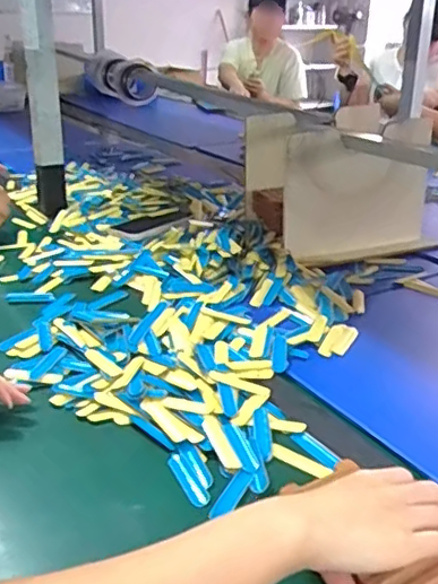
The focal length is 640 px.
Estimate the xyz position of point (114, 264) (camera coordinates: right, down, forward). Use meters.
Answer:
(-0.158, -0.042, 0.962)

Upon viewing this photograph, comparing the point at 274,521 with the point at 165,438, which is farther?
the point at 165,438

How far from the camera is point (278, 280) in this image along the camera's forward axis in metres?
0.89

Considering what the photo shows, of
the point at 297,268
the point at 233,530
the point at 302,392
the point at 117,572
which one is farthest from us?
the point at 297,268

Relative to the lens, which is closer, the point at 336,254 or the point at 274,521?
the point at 274,521

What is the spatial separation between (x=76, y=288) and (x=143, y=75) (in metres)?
1.37

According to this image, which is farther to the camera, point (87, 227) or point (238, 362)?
point (87, 227)

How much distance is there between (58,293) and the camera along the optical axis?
91.1 centimetres

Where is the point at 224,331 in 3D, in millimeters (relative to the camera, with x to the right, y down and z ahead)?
(7, 47, 757)

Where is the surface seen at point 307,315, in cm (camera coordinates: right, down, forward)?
(11.3, 3.0, 81.7)

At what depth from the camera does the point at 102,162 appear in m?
1.72

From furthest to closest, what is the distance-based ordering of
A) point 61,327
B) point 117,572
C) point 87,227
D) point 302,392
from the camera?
1. point 87,227
2. point 61,327
3. point 302,392
4. point 117,572

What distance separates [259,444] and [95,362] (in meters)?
0.22

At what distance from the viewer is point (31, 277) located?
951 millimetres

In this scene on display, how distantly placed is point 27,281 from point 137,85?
1.30 metres

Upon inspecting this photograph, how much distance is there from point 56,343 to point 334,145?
484 millimetres

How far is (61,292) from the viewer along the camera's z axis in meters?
0.91

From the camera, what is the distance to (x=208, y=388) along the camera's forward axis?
0.64 meters

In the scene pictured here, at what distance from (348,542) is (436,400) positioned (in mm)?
308

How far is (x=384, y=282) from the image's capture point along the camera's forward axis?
3.016 feet

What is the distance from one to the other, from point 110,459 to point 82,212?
0.69 m

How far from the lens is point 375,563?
1.312ft

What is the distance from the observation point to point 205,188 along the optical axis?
124.0 cm
